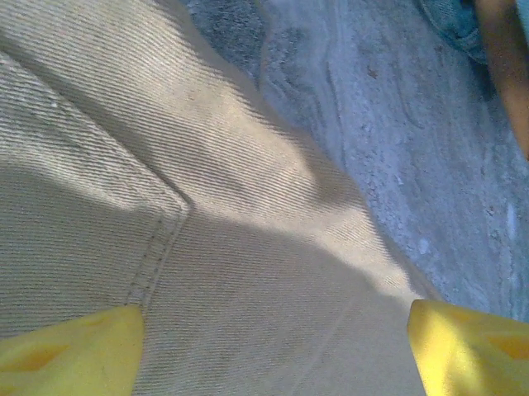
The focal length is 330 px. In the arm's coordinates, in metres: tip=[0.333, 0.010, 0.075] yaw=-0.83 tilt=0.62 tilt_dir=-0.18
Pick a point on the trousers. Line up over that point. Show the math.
Trousers: at (207, 247)
Going straight down, the gripper lands at: (207, 268)
Offset right in the image ≈ 0.000 m
Offset up in the image ≈ 0.009 m
Image right, in the arm's axes = (cos(yaw), sin(yaw)) = (cos(-0.83), sin(-0.83)) = (0.675, -0.738)
Image up, in the arm's axes = (-sin(yaw), cos(yaw)) = (0.738, 0.675)
Move = offset right × image right + offset up × image up = 0.000 × (0.675, -0.738) + 0.009 × (0.738, 0.675) = (0.007, 0.006) m
Target = tip + move = (0.333, 0.010) + (0.007, 0.006) = (0.340, 0.016) m
Length of the move = √(0.007² + 0.006²) = 0.009 m
Lined up to begin with (within 0.02 m)? 0.009 < 0.02, so yes
